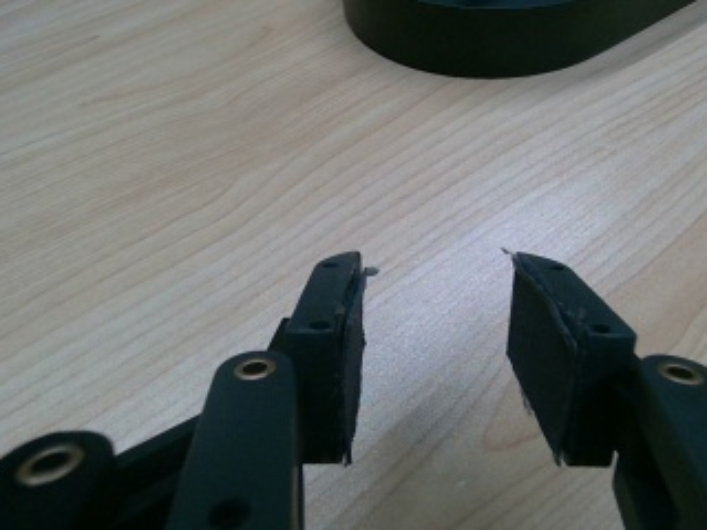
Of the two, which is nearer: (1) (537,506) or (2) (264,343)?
(1) (537,506)

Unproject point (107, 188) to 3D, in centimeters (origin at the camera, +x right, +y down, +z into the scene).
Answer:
(-9.6, -3.0, 19.6)

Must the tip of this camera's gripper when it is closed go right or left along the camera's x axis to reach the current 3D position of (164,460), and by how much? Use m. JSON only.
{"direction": "left", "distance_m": 0.044}

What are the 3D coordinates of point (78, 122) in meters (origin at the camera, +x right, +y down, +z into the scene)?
(-0.122, -0.063, 0.222)

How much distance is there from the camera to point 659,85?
0.190m

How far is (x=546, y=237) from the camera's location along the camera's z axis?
15.4 centimetres

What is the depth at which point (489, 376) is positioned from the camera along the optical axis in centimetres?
13.1

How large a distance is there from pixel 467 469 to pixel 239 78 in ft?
0.636

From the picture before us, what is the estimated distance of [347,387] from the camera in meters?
0.080

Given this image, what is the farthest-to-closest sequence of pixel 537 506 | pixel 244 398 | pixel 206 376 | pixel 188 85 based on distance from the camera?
pixel 188 85
pixel 206 376
pixel 537 506
pixel 244 398

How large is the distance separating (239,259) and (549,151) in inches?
4.74

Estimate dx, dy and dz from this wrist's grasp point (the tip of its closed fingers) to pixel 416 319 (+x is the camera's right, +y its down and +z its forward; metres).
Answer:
(0.001, 0.009, 0.032)

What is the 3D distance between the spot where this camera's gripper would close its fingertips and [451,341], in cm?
3.2

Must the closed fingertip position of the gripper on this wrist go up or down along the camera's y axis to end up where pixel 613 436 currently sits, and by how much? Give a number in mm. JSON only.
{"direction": "down", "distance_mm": 20}

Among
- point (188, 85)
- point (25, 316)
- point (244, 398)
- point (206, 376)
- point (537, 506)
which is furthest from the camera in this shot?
point (188, 85)

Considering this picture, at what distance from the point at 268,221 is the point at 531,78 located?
0.129 meters

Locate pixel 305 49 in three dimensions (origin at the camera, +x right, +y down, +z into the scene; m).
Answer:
(-0.023, -0.105, 0.236)

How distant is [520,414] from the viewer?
0.406 feet

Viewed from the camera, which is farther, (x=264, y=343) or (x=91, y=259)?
(x=91, y=259)

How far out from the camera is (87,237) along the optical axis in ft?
0.597

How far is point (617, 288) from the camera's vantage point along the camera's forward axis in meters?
0.140

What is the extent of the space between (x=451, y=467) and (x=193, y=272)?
0.104m

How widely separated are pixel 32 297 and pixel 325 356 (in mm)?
141

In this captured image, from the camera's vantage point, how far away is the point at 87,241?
0.594ft

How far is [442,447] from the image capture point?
0.401 feet

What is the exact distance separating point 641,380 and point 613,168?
0.412 feet

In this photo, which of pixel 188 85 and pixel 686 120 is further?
pixel 188 85
